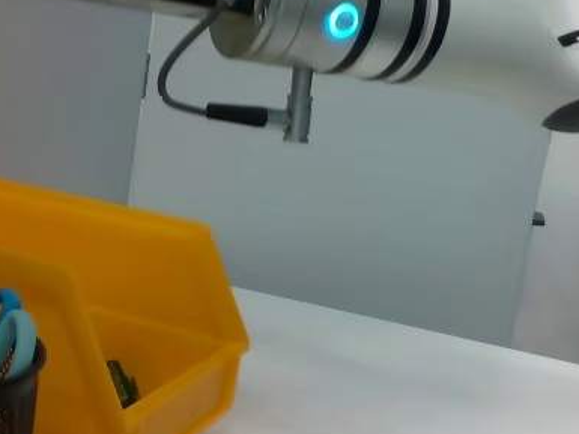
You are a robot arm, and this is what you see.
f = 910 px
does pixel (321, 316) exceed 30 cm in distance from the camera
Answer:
yep
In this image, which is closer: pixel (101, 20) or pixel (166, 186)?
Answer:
Comparing pixel (101, 20) with pixel (166, 186), the nearer to the camera is pixel (101, 20).
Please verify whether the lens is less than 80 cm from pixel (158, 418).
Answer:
yep
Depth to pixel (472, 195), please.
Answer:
Pixel (472, 195) appears at a camera distance of 90 cm.
